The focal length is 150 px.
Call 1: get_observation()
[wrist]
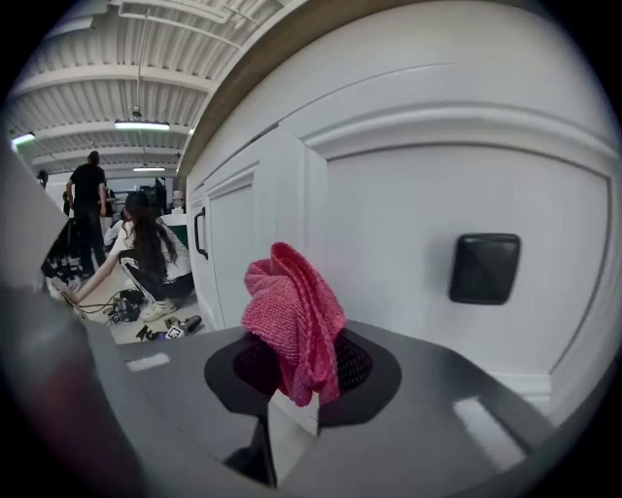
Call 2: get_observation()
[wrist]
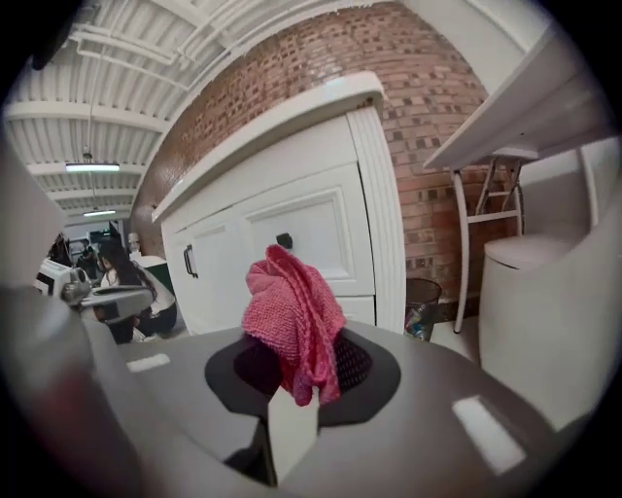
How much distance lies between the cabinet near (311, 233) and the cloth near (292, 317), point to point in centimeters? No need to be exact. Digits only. 20
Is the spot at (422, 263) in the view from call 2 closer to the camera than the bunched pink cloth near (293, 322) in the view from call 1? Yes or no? no
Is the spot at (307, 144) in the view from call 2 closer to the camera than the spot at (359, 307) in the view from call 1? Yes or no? no
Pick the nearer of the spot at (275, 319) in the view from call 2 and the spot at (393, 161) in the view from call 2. spot at (275, 319) in the view from call 2
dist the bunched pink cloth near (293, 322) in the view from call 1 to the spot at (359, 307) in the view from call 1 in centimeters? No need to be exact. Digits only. 5
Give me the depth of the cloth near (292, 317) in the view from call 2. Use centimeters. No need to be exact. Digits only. 7
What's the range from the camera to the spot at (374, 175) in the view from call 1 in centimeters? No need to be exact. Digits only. 7
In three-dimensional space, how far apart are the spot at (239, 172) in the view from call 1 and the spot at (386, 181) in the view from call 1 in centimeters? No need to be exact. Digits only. 18
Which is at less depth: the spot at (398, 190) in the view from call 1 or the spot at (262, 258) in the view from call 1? spot at (398, 190) in the view from call 1
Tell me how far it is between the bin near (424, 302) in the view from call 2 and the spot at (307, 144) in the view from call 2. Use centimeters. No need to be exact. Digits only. 70
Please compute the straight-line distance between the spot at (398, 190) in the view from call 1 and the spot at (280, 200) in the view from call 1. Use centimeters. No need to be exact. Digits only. 9
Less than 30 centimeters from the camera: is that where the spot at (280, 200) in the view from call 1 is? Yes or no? yes
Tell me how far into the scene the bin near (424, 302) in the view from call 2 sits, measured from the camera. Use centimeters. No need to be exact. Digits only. 51
